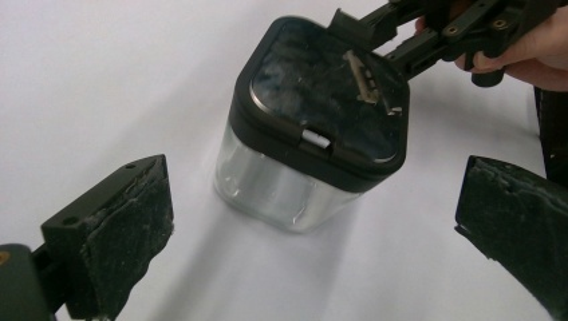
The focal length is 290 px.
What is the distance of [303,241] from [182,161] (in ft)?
0.293

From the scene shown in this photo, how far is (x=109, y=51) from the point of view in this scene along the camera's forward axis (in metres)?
0.206

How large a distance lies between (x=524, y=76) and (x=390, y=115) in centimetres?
18.6

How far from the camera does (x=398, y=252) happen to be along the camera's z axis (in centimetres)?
19.3

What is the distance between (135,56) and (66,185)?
0.348ft

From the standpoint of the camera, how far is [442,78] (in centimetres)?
32.3

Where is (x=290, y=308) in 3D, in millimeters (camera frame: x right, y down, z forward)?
(3, 79, 155)

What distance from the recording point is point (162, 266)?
0.147m

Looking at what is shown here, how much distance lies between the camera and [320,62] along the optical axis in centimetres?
12.8

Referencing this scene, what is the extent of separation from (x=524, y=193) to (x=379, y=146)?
0.169 ft

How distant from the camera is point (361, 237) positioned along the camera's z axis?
0.625 ft

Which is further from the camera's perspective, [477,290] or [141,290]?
[477,290]

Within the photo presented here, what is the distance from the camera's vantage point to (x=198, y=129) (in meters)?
0.196

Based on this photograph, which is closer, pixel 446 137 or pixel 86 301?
pixel 86 301

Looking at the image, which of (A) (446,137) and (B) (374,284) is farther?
(A) (446,137)

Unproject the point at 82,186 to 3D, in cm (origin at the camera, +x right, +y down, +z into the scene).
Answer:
(-10.8, 1.4, 15.5)

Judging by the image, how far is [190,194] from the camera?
17.1cm

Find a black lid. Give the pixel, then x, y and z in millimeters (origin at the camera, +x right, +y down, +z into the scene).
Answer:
(322, 106), at (15, -21, 114)
